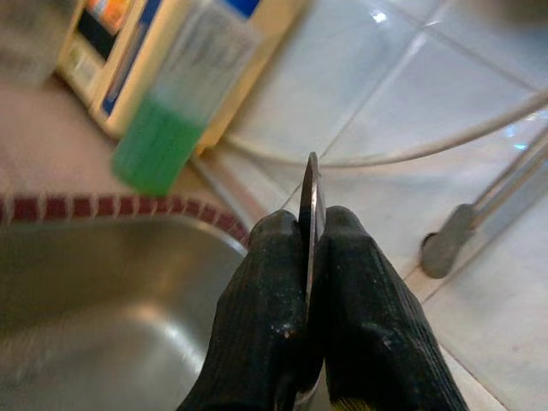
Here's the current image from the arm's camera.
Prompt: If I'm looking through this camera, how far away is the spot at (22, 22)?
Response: I'd say 12.2 inches.

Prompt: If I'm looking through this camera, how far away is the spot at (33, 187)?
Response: I'd say 9.5 inches.

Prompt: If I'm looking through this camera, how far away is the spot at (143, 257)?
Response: I'd say 13.2 inches.

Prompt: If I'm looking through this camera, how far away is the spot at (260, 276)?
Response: I'd say 2.4 inches.

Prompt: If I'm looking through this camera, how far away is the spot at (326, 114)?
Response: I'd say 15.9 inches.

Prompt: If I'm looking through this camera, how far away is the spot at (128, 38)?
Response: I'd say 11.8 inches.

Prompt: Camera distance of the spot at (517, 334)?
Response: I'd estimate 12.4 inches.

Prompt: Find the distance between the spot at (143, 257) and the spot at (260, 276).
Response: roughly 12.0 inches

